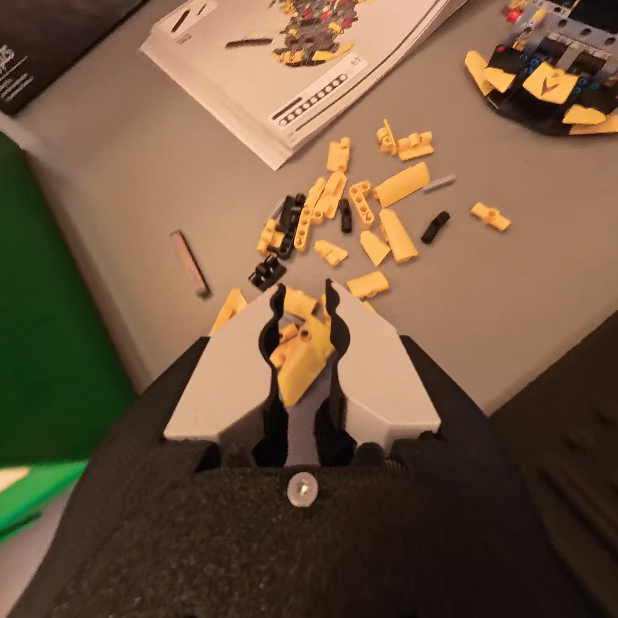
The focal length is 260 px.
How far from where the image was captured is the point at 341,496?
49 millimetres

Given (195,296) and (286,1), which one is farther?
(286,1)

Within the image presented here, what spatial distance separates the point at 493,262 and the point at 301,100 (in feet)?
0.627

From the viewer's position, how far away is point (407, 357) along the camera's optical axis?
8.6cm

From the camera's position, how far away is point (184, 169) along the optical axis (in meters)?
0.210

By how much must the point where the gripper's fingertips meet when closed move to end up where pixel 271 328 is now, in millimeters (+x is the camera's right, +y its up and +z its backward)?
(-14, -22, 52)

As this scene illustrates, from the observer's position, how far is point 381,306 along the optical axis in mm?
174

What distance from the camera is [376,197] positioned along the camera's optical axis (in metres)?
0.187

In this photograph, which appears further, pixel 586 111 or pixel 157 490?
pixel 586 111

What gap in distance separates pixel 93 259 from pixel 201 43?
0.695ft

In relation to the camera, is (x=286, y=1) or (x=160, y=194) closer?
(x=160, y=194)

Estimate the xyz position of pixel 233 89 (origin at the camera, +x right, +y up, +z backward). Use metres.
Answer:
(-0.063, 0.183, -0.217)

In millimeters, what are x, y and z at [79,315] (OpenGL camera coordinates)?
(-148, -4, -167)

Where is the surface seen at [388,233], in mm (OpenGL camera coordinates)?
(54, 51, -177)

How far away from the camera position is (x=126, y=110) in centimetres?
22.7

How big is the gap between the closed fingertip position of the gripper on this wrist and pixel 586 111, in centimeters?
22.0

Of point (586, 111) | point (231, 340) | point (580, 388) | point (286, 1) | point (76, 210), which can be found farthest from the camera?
point (286, 1)

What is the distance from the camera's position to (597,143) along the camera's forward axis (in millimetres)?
184

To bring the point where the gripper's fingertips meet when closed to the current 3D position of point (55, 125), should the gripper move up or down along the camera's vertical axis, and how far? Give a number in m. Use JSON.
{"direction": "up", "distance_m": 0.148}

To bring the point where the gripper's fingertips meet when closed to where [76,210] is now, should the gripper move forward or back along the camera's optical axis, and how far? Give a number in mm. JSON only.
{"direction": "forward", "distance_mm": 58}

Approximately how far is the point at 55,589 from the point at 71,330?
15.4 centimetres

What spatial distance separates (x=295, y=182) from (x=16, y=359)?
0.615 feet

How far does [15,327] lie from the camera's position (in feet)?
0.394

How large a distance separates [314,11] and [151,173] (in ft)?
0.657

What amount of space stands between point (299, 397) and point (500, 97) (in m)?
0.262

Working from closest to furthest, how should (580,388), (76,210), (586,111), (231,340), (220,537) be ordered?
(220,537), (231,340), (580,388), (586,111), (76,210)

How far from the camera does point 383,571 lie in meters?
0.040
